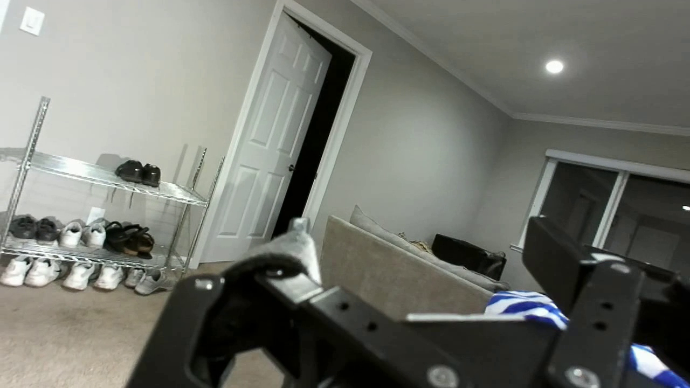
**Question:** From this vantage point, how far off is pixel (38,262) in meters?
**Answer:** 2.15 m

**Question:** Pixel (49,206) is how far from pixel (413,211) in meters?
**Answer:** 3.05 m

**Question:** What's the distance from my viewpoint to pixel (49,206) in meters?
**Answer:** 2.38 m

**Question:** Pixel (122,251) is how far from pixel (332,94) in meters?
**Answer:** 2.04 m

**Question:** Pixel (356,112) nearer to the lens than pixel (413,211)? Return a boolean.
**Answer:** true

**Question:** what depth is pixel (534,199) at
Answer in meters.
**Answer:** 4.44 m

